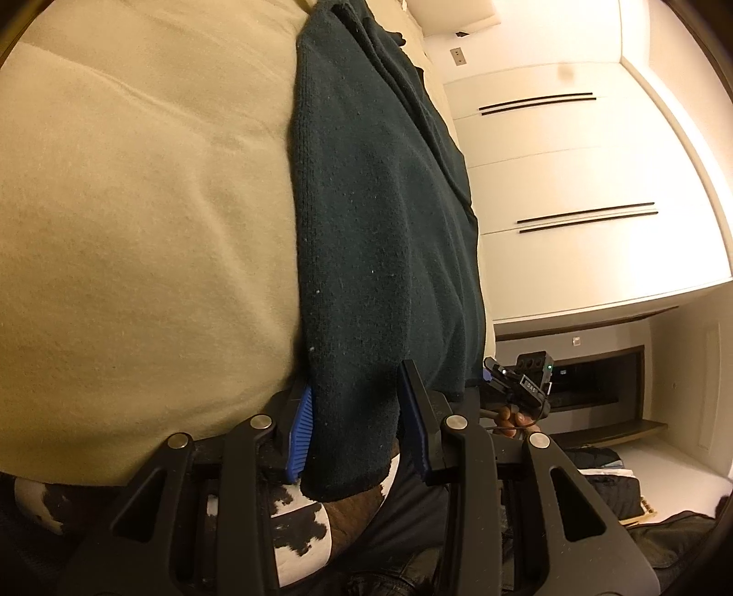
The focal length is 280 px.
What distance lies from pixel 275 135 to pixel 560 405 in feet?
12.960

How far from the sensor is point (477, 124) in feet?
5.273

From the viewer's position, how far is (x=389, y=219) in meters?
0.150

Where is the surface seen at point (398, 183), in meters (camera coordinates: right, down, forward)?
(0.025, -0.071, 0.169)

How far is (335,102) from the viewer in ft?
0.454

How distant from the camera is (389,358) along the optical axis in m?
0.127

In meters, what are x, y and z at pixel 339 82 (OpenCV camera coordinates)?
(-0.012, -0.139, 0.147)

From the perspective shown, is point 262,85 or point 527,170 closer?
point 262,85

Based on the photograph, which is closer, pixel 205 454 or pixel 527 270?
pixel 205 454

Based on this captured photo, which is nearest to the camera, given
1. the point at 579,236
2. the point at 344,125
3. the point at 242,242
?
the point at 242,242

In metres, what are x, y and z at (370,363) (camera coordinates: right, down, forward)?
(0.005, 0.030, 0.121)

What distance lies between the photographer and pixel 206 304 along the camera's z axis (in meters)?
0.074

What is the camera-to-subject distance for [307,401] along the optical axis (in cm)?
9.7

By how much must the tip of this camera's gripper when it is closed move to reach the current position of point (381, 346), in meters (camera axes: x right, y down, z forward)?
(0.011, -0.011, -0.004)

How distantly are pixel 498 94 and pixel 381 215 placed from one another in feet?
7.467

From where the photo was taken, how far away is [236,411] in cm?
8.3

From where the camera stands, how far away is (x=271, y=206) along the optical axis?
9.9 cm

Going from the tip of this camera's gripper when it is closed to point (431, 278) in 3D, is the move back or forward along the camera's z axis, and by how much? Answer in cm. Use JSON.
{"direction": "forward", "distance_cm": 8.2}

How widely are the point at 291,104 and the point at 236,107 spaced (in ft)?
0.127

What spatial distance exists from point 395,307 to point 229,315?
8.2 cm

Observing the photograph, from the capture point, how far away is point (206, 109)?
2.92 inches

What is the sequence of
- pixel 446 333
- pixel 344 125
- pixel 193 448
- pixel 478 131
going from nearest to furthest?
1. pixel 193 448
2. pixel 344 125
3. pixel 446 333
4. pixel 478 131

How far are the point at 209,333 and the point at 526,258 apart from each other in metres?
1.652

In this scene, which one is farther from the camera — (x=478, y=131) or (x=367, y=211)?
(x=478, y=131)

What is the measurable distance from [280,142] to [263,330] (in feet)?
0.258

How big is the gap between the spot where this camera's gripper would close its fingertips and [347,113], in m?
0.145

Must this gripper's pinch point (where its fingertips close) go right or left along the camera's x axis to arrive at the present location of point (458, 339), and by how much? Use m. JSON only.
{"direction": "right", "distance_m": 0.093}
